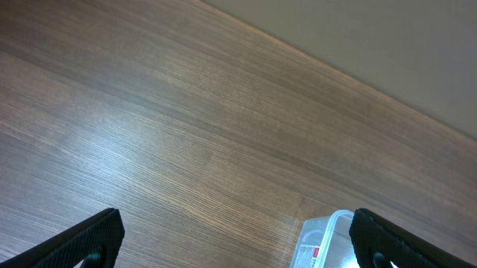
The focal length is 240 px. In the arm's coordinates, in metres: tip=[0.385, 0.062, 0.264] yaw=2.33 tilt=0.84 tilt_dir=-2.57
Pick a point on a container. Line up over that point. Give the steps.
Container: pixel (323, 249)
Going straight down, the gripper lands at: (197, 224)
Offset right in the picture ≈ 0.140 m
Offset up in the picture ≈ -0.027 m
Picture right, in the arm's axes = (cos(yaw), sin(yaw)) = (cos(2.33), sin(2.33)) = (-0.688, 0.725)
Picture up, in the arm's axes = (-sin(yaw), cos(yaw)) = (-0.725, -0.688)
Move = offset right × picture right + offset up × picture up = 0.140 × (-0.688, 0.725) + (-0.027) × (-0.725, -0.688) = (-0.077, 0.120) m
Target = tip + move = (0.385, 0.062) + (-0.077, 0.120) = (0.308, 0.182) m
Distance to move = √((-0.077)² + 0.120²) = 0.143 m
Lined up before moving (within 0.02 m)? 0.143 ≥ 0.02, so no
